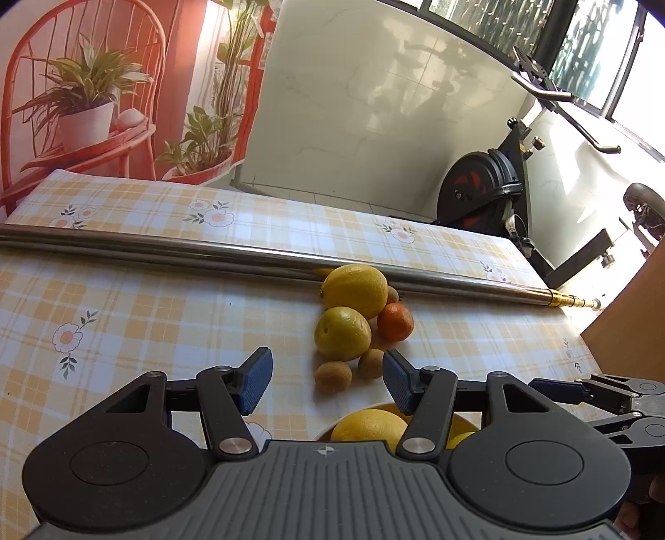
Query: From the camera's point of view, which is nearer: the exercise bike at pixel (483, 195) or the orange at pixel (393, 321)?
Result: The orange is closer.
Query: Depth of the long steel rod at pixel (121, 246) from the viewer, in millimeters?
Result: It's roughly 256 mm from the lens.
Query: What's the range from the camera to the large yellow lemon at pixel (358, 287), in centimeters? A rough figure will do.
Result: Looks like 27 cm.
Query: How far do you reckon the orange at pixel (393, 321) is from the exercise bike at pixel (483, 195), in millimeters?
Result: Looks like 1059 mm.
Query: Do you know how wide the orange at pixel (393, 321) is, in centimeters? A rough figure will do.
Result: Around 3 cm across.
